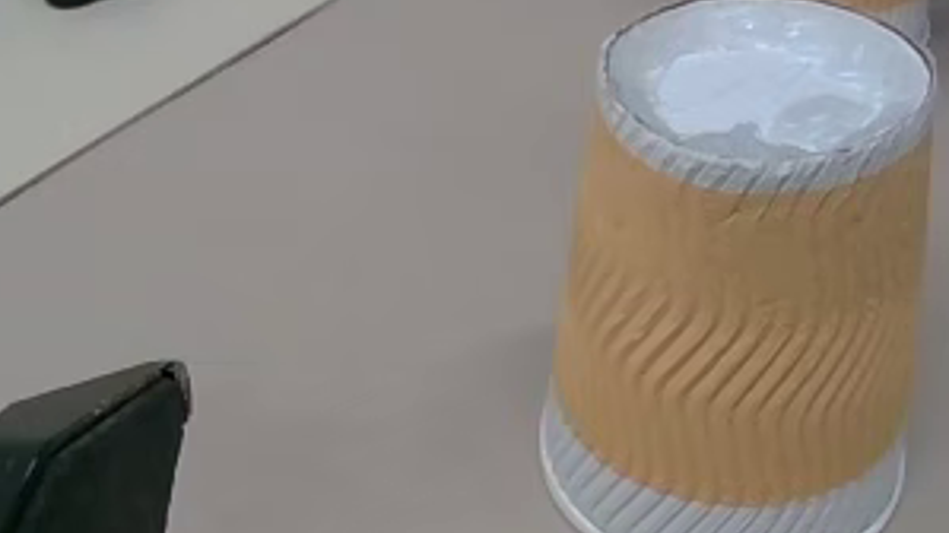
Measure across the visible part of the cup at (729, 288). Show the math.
True size: about 5.7 cm
Opposite edges: (568, 273), (919, 307)
Size in the image = sqrt((919 - 568)^2 + (307 - 273)^2) = 353 px
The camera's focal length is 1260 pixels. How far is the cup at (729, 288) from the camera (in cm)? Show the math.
Depth = focal length * true size / size in the image = 1260 * 5.7 / 353 = 20.3 cm
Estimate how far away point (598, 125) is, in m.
0.193
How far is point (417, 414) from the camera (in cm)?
25.3
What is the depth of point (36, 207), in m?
0.309
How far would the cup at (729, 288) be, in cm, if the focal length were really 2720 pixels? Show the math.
Depth = focal length * true size / size in the image = 2720 * 5.7 / 353 = 43.9 cm
